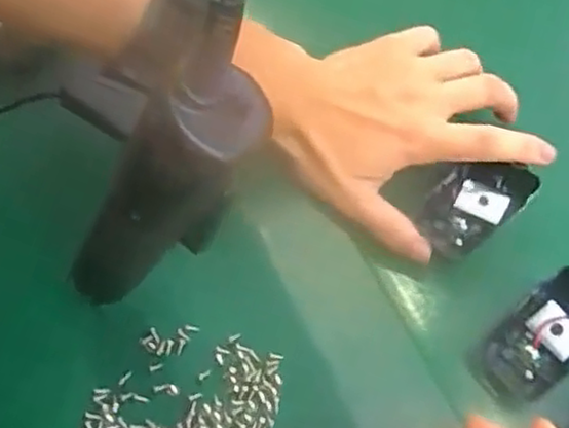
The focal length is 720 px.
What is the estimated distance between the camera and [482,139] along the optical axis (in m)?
0.41

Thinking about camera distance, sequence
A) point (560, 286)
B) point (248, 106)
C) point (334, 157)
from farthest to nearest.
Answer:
point (334, 157), point (560, 286), point (248, 106)

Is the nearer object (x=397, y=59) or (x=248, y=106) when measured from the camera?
(x=248, y=106)

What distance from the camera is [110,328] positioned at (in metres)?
0.42

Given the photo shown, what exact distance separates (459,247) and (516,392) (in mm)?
89

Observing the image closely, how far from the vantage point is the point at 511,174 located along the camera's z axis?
418 mm

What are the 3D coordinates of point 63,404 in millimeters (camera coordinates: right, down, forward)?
(-123, 106, 401)

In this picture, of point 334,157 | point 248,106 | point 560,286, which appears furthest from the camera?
point 334,157

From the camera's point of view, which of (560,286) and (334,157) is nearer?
(560,286)

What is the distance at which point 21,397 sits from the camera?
1.340 ft

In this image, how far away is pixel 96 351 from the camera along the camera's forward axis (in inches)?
16.29

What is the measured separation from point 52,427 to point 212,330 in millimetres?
101

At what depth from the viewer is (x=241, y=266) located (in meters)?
0.43

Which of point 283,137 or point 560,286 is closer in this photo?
point 560,286

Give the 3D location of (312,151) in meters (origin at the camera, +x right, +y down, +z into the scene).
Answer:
(0.017, -0.036, 0.425)

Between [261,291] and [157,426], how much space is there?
3.73 inches

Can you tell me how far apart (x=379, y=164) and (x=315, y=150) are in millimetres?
38

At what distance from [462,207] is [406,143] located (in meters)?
0.05

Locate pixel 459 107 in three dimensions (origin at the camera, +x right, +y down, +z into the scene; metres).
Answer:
(0.102, -0.062, 0.423)

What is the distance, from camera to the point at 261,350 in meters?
0.40

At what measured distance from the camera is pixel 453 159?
1.360 feet

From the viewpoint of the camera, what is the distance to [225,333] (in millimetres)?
411

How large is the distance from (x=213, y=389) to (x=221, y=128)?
21.1cm
